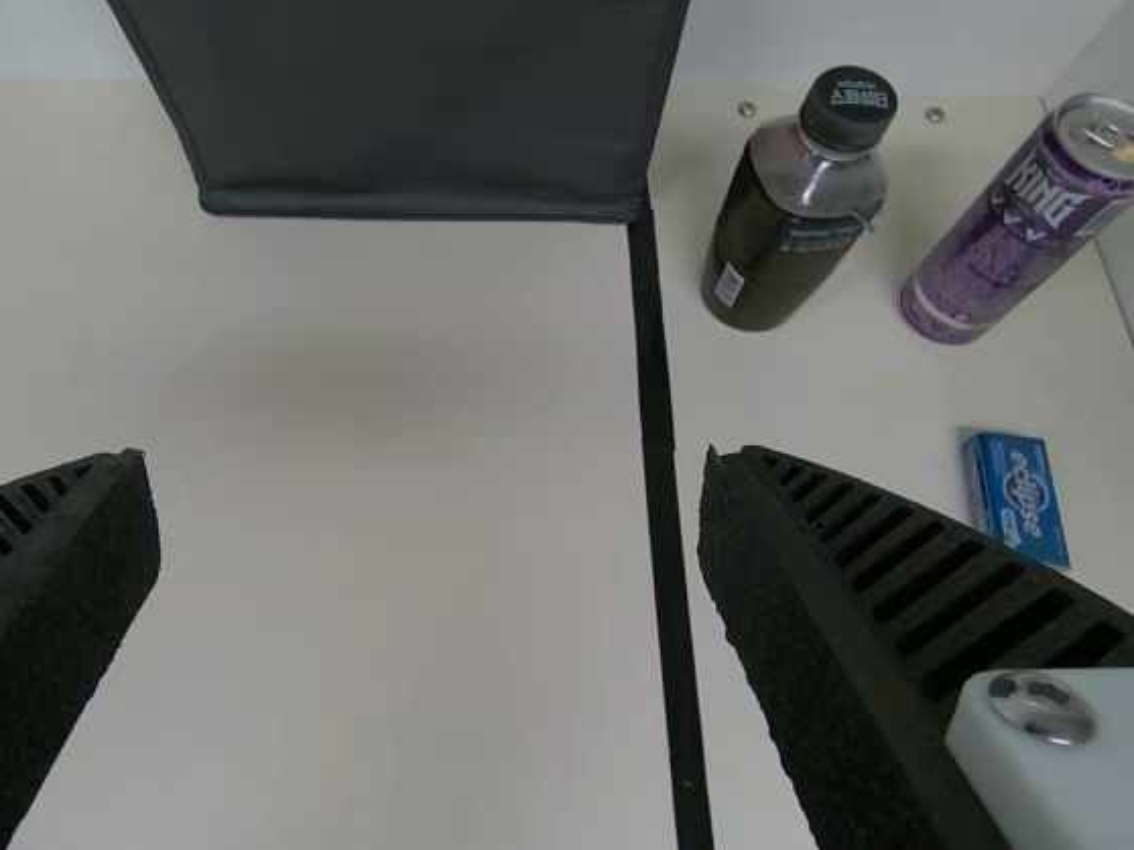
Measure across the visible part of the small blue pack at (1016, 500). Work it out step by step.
Physical size ≈ 4.4 cm
Endpoints: (973, 510), (1054, 493)
Size in pixels = √((1054 - 973)² + (510 - 493)²) = 83 px
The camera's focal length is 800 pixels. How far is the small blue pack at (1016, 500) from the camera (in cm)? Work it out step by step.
Distance from the camera = focal length × physical size / size in pixels = 800 × 4.4 / 83 = 42.4 cm
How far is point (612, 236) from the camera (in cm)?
53.9
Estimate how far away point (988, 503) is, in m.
0.446
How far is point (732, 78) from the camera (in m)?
0.595
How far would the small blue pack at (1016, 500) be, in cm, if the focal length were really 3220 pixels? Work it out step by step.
Distance from the camera = focal length × physical size / size in pixels = 3220 × 4.4 / 83 = 170.7 cm
